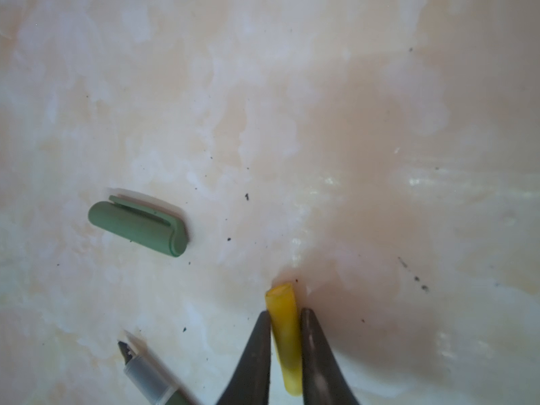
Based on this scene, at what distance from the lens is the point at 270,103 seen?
0.090 metres

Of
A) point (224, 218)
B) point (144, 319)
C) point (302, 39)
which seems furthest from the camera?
point (144, 319)

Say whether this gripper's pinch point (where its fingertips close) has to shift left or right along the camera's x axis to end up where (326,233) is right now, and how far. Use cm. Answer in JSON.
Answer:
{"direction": "right", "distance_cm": 1.7}

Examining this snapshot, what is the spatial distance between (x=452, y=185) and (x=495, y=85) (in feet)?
0.096

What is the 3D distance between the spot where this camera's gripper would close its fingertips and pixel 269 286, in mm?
14

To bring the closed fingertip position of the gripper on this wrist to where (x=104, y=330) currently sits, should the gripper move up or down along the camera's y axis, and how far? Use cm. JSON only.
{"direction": "down", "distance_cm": 3.3}

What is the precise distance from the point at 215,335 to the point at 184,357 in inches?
1.14

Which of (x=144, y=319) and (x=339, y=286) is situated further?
(x=144, y=319)

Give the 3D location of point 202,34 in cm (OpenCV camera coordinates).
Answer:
(-2.9, -6.9, 9.7)

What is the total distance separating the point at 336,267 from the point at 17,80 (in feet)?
0.751

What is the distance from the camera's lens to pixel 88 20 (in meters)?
0.124

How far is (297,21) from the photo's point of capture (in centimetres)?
8.0

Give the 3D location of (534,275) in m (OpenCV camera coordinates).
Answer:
(0.081, 0.021, 0.064)

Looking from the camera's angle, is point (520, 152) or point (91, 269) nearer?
point (520, 152)

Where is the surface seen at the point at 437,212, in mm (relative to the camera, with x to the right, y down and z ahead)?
(56, 3, 72)

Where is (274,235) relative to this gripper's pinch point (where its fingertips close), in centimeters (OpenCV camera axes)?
(-0.4, -3.3, 0.2)

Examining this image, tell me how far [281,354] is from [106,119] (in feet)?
0.471

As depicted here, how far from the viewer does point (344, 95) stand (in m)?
0.078

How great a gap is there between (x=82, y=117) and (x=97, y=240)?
70mm

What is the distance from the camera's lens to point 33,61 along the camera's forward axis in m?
0.149

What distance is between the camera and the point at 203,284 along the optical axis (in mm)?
119

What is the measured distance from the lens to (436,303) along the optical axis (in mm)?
76

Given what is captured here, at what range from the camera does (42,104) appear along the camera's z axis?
15.2 centimetres

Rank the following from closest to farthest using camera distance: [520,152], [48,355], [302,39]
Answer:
[520,152]
[302,39]
[48,355]

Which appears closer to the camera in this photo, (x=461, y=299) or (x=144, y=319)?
(x=461, y=299)

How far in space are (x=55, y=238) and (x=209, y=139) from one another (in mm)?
146

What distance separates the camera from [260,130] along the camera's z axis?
9.3 cm
